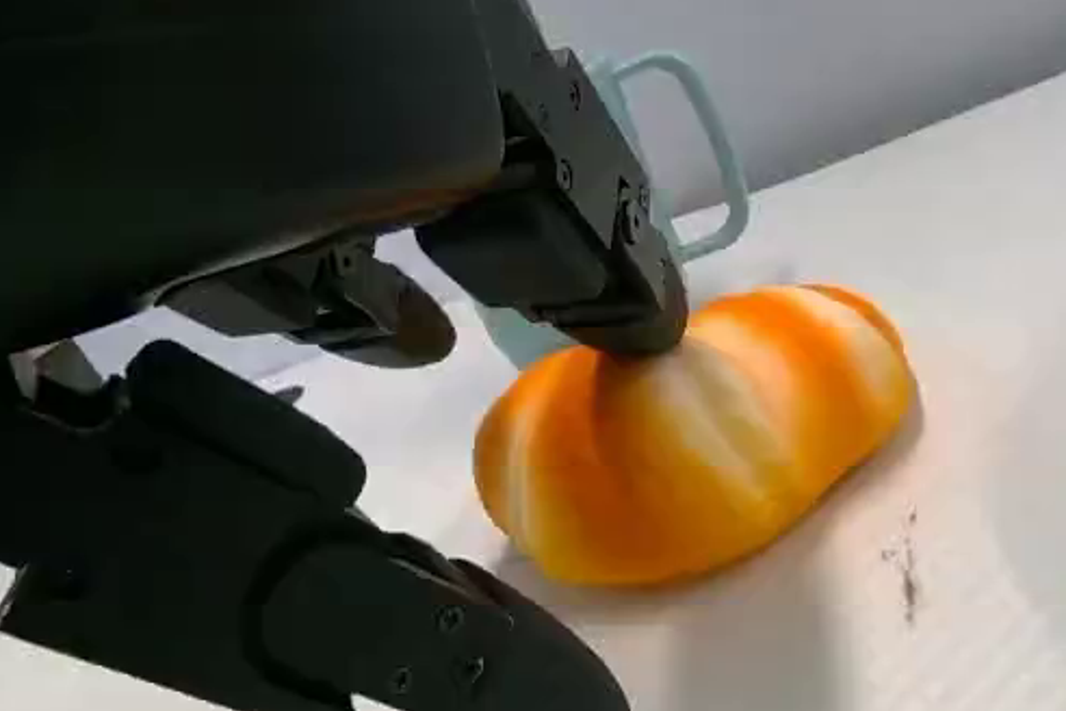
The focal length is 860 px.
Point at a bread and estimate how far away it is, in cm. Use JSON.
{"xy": [707, 445], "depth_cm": 16.9}
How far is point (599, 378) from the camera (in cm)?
18.0
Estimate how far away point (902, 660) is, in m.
0.139
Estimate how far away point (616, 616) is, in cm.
18.6
